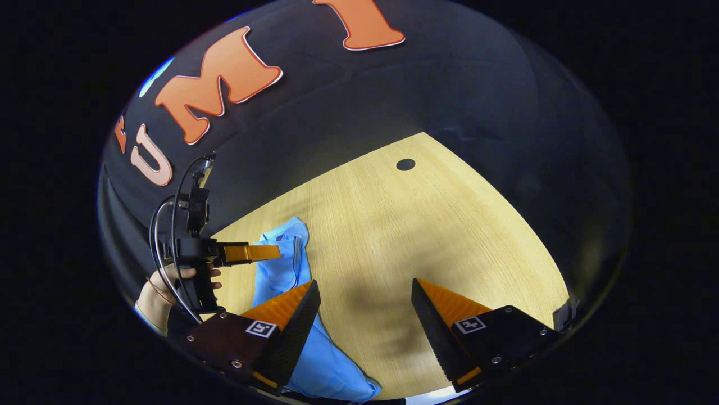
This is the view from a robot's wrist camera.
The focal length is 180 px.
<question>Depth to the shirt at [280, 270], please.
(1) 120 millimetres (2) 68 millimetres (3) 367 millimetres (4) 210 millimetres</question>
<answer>(3) 367 millimetres</answer>
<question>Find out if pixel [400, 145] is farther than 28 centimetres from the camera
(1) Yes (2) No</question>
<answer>(1) Yes</answer>
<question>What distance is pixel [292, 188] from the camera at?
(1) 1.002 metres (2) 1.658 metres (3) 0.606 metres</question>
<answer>(3) 0.606 metres</answer>
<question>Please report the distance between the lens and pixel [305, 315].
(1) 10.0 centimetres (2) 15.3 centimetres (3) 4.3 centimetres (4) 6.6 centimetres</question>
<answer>(1) 10.0 centimetres</answer>
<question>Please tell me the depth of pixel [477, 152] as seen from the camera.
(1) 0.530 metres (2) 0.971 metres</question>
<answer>(1) 0.530 metres</answer>
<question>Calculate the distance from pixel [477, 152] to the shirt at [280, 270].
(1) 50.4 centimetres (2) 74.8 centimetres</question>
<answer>(2) 74.8 centimetres</answer>
